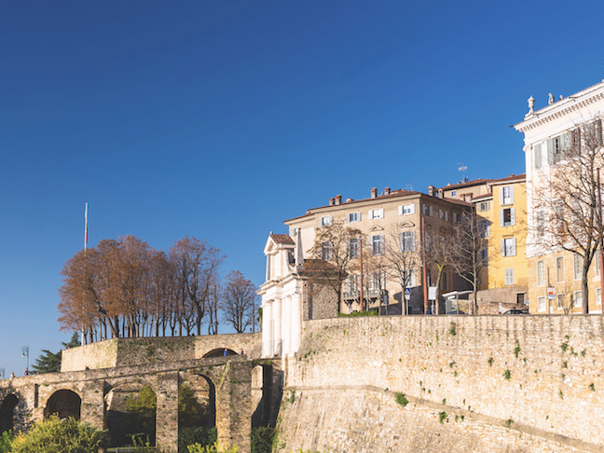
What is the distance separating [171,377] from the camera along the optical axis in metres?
45.6

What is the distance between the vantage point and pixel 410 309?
58782mm

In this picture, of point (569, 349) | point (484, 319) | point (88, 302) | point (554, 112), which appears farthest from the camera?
point (88, 302)

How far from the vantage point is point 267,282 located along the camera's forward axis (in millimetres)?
49385

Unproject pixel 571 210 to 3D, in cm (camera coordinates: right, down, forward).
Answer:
(1133, -70, 2826)

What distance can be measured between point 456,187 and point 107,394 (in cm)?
4023

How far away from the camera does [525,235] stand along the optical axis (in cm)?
4915

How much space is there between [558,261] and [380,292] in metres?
18.8

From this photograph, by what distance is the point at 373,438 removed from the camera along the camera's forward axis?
2952 cm

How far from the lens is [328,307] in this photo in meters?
43.6

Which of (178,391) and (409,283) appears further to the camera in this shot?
(409,283)

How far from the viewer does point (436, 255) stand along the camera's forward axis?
57054 mm

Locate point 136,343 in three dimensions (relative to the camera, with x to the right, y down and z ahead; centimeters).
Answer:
(-1468, 1050, 6272)

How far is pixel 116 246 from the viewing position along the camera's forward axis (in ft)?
235

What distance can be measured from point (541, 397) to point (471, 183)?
51.3 m

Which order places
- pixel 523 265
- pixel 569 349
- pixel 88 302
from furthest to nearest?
pixel 88 302
pixel 523 265
pixel 569 349

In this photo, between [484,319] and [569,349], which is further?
[484,319]

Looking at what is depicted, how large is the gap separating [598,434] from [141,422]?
39.8 metres

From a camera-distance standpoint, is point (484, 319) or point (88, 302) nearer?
point (484, 319)

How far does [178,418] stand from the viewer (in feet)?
158

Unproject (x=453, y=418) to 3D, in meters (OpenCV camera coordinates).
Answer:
(5.68, 7.23, 25.19)

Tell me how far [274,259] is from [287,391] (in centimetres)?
1101

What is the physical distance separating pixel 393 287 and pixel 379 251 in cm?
388
